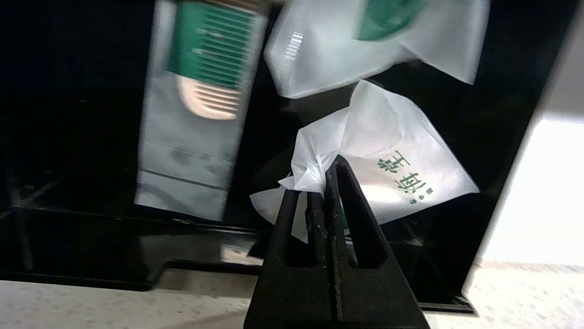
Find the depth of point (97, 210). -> approx. 6.5 inches
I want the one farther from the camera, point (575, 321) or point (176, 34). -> point (575, 321)
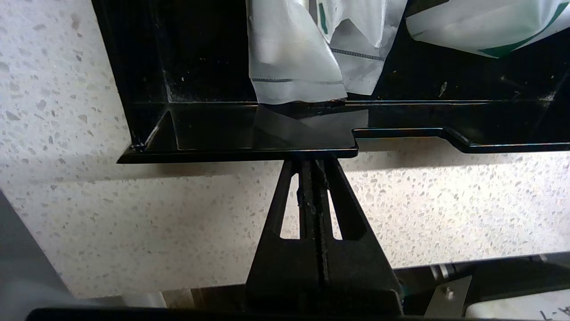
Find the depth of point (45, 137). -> approx. 5.9 inches
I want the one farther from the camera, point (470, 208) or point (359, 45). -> point (470, 208)
